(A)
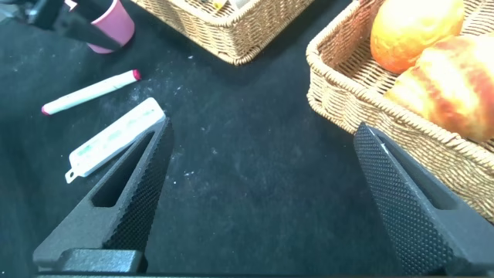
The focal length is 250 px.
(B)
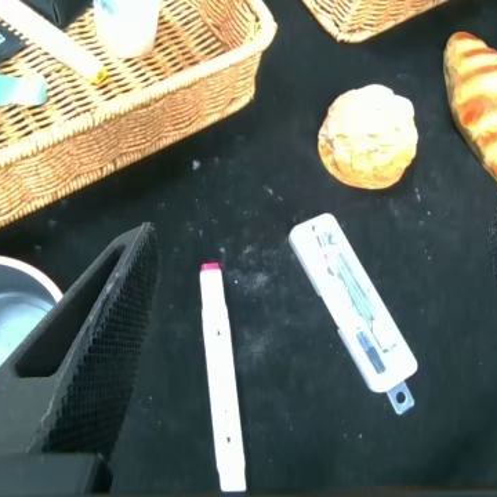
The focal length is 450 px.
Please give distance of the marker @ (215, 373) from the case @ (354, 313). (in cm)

9.9 centimetres

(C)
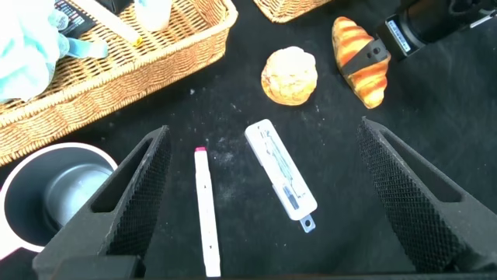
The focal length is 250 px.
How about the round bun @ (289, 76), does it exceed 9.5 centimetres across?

no

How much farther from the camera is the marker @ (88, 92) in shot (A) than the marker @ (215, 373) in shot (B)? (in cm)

9.0 centimetres

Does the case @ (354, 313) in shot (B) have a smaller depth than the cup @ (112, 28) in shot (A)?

yes

